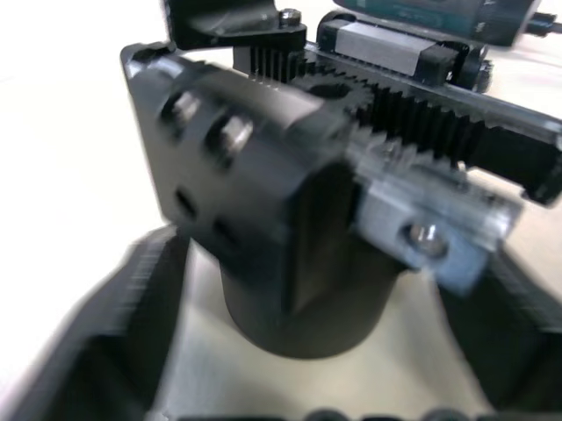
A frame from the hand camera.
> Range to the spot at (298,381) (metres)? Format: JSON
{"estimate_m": 0.087}
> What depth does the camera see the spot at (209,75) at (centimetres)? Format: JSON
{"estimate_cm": 6.3}
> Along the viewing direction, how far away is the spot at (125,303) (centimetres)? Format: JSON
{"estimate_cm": 6.3}
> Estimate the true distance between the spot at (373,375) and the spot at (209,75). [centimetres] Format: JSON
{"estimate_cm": 8.1}
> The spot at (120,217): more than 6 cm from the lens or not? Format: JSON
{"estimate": true}
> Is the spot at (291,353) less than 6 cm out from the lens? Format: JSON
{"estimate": false}
